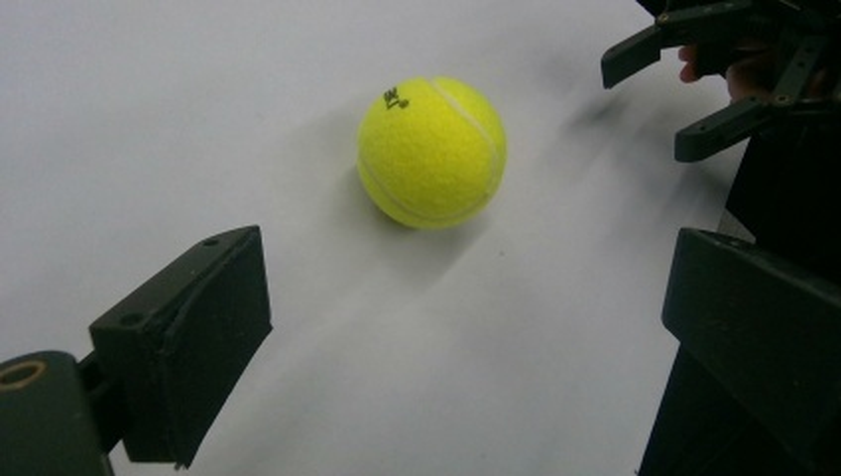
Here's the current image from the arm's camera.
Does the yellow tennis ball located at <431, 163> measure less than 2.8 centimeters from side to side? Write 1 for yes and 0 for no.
0
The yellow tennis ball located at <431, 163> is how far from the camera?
About 0.163 meters from the camera.
